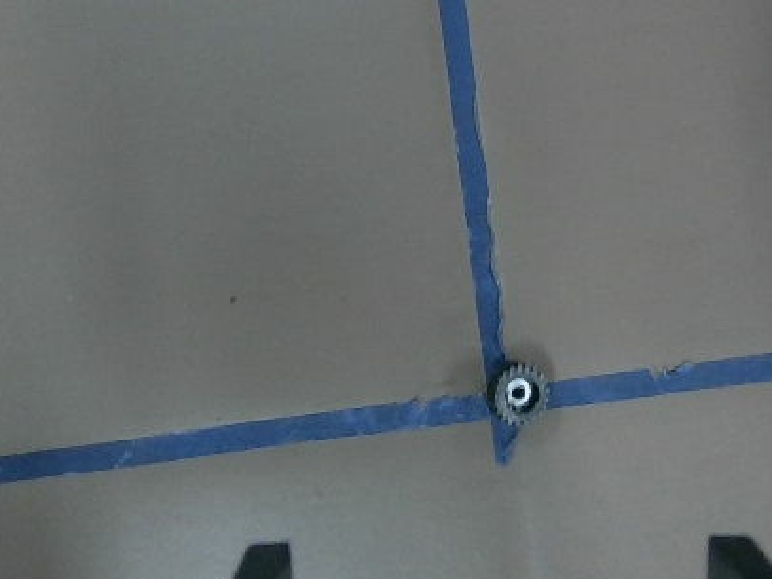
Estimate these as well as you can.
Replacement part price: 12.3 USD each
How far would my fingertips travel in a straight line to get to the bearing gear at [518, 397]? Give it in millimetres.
161 millimeters
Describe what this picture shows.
A small toothed gear sits where two strips of blue tape cross on a plain greyish-brown surface, with dark gripper tips at the bottom edge.
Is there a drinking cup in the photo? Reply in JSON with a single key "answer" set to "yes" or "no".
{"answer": "no"}
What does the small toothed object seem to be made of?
Metal, by its look
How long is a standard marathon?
A standard marathon is about 42.2 kilometres long.
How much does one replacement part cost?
One replacement part costs 12.3 USD.
